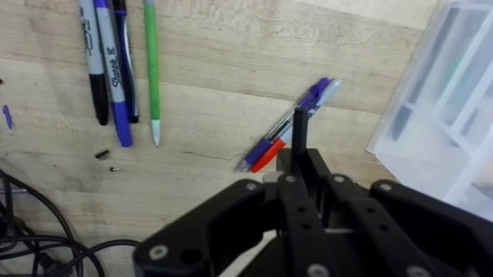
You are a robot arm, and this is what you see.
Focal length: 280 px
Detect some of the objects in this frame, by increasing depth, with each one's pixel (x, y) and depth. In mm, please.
- black sharpie marker: [90, 34]; 234 mm
- dark blue pen: [123, 30]; 237 mm
- green mechanical pencil: [150, 14]; 240 mm
- clear plastic container: [435, 135]; 262 mm
- purple pen cap: [121, 122]; 270 mm
- purple pen: [310, 97]; 290 mm
- purple pen cap: [308, 102]; 292 mm
- red marker: [285, 137]; 305 mm

